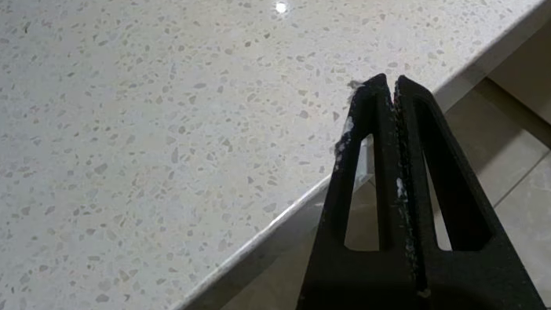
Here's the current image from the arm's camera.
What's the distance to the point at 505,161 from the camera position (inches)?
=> 42.9 inches or so.
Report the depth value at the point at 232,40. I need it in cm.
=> Depth: 26.7 centimetres.
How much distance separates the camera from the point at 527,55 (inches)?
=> Around 36.7 inches.
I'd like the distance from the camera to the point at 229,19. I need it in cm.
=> Estimated at 27.4 centimetres.
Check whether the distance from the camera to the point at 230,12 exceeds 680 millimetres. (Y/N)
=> N
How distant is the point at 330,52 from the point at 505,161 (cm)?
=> It comes to 96.9 centimetres.
